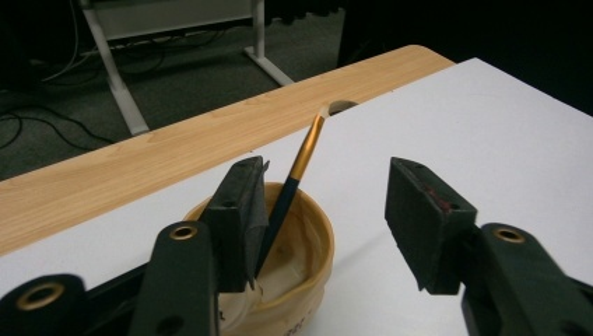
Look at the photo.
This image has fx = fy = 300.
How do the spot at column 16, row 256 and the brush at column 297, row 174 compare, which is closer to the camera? The brush at column 297, row 174.
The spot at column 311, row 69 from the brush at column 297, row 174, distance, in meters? 1.657 meters.
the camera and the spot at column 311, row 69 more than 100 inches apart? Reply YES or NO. NO.
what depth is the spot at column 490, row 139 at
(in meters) 0.334 meters.
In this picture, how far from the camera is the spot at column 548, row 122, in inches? 14.3 inches.
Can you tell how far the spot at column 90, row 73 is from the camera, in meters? 1.579 meters.
